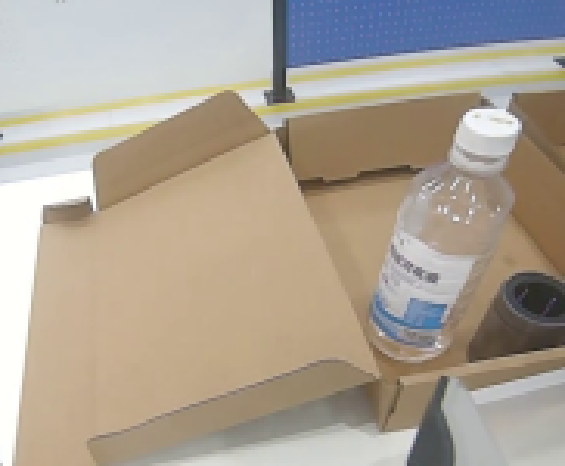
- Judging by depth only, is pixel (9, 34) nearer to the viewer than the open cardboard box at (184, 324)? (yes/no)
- no
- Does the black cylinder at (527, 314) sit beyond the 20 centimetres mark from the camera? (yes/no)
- yes
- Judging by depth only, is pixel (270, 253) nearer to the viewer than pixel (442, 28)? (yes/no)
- yes
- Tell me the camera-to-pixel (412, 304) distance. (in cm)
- 35.0 centimetres
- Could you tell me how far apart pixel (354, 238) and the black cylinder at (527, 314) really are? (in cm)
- 19.1 centimetres
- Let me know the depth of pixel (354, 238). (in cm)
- 49.9 centimetres
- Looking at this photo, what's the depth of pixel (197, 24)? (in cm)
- 232.3 centimetres
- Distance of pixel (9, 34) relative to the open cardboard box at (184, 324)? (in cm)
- 230.5 centimetres
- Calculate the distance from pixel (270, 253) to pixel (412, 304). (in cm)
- 11.5 centimetres
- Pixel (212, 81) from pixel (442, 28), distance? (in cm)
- 107.5 centimetres
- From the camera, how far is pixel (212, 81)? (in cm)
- 249.2 centimetres
